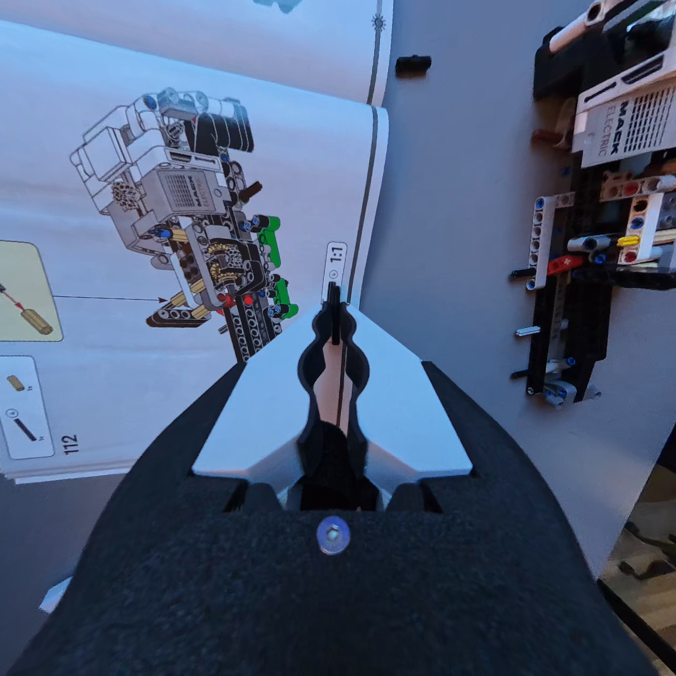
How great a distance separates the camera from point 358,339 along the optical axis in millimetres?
108

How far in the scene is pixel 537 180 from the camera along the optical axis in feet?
0.553

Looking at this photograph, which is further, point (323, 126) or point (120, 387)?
point (120, 387)

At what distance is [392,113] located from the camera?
0.140 m

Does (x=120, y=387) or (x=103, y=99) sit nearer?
(x=103, y=99)

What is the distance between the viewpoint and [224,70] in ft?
0.376

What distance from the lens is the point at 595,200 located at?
145 millimetres

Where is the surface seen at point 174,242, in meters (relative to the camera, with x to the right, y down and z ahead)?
(-0.072, -0.042, 0.125)

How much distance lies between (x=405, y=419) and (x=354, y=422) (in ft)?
0.045

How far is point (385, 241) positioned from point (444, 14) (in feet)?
0.343

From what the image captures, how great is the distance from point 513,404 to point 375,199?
0.183 metres

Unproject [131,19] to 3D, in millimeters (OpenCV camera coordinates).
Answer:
(-76, -116, 104)

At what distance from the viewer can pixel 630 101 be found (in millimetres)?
117

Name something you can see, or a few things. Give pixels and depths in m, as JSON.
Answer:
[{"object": "thin black axle", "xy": [332, 294], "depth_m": 0.148}, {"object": "black pin", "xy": [413, 66], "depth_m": 0.134}, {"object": "open instruction booklet", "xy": [183, 110], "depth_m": 0.104}]

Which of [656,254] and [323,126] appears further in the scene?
[656,254]

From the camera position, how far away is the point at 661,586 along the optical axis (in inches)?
76.40

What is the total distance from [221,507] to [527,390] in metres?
0.228

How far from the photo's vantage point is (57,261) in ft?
0.389
